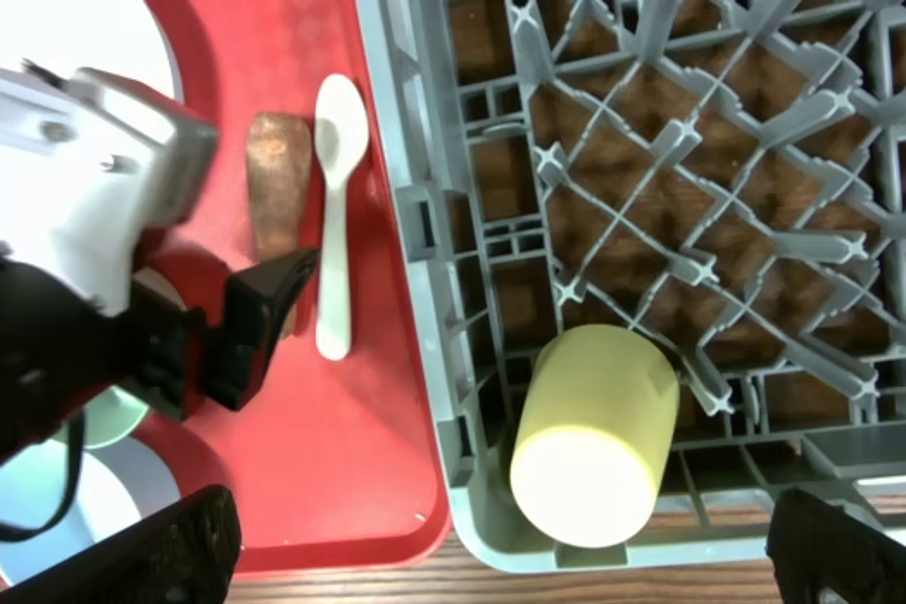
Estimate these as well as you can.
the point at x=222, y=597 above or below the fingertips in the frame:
below
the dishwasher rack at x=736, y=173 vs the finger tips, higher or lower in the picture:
higher
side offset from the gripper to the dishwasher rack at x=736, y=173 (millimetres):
114 right
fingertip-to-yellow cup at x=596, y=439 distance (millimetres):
116
